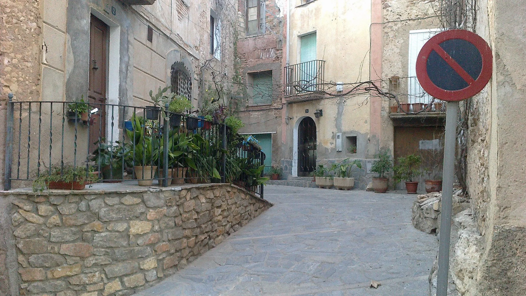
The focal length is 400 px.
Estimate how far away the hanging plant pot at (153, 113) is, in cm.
461.3
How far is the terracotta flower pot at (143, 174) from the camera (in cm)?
474.2
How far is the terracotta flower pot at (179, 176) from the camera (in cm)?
514.8
